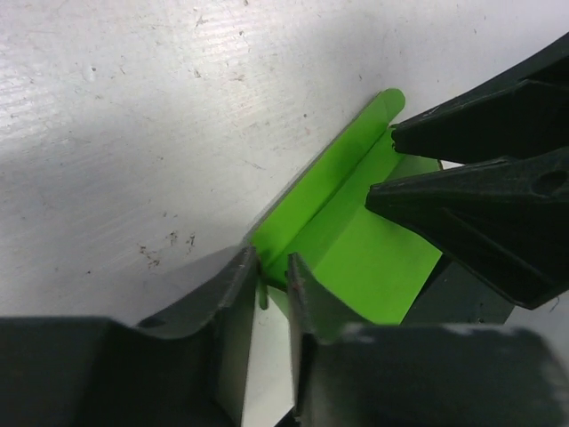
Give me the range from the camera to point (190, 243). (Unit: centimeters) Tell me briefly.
The depth of point (190, 243) is 14 centimeters.
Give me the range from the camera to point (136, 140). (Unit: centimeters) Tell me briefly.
The depth of point (136, 140) is 12 centimeters.
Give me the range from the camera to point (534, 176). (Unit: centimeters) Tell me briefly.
The depth of point (534, 176) is 10 centimeters.
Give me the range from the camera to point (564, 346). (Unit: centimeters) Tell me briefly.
The depth of point (564, 346) is 58 centimeters.
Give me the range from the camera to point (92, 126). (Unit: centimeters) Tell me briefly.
The depth of point (92, 126) is 11 centimeters.
